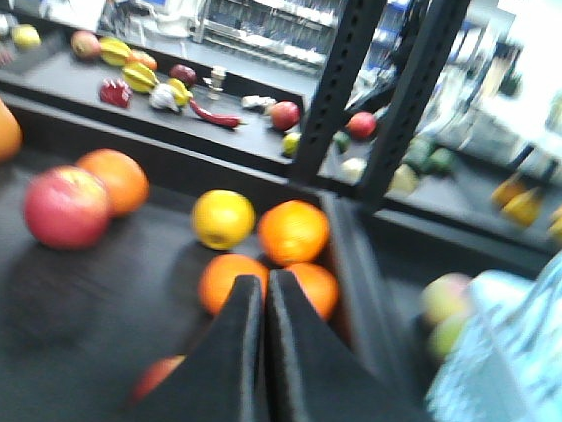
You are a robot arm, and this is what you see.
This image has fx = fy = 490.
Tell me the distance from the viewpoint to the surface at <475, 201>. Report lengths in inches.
50.3 in, roughly.
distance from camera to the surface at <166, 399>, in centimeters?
Close to 6.9 cm.
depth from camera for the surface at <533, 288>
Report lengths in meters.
Estimated at 0.415 m.
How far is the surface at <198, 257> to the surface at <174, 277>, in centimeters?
I get 6.5 cm.
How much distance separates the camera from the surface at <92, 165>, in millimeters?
I'd estimate 641 mm.
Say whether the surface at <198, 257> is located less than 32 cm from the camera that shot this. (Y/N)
N
